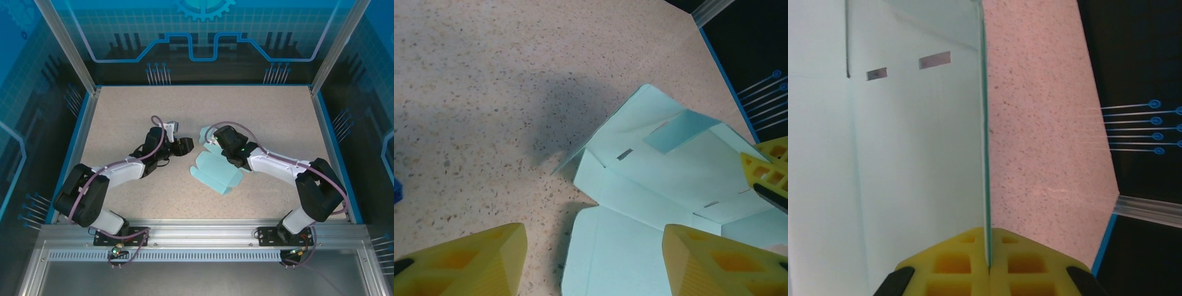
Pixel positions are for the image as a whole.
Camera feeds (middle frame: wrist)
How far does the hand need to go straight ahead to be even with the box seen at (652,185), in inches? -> 6.2 inches.
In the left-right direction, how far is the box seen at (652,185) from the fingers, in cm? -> Right: 6.7 centimetres.
